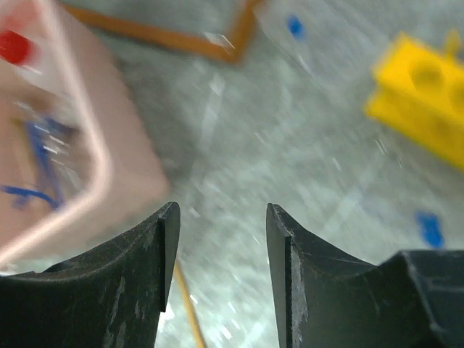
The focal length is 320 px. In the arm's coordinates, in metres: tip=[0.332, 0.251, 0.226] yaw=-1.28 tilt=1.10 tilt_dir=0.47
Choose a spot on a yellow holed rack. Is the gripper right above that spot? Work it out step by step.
Yellow holed rack: pixel (441, 101)
Spot straight below the gripper: (296, 225)
Gap right in the picture ~ 0.128 m
Gap up in the picture ~ 0.089 m
Picture right, in the arm's axes = (cos(yaw), sin(yaw)) = (cos(-1.28), sin(-1.28)) = (0.287, -0.958)
Picture up, in the arm's axes = (-sin(yaw), cos(yaw)) = (0.958, 0.287)
Move = gap right * picture right + gap up * picture up = 0.128 * (0.287, -0.958) + 0.089 * (0.958, 0.287) = (0.122, -0.097) m
New position = tip + move = (0.332, 0.251) + (0.122, -0.097) = (0.454, 0.154) m
Distance to move = sqrt(0.122**2 + (-0.097)**2) = 0.156 m
Lined up (within 0.02 m)? 0.156 >= 0.02, so no
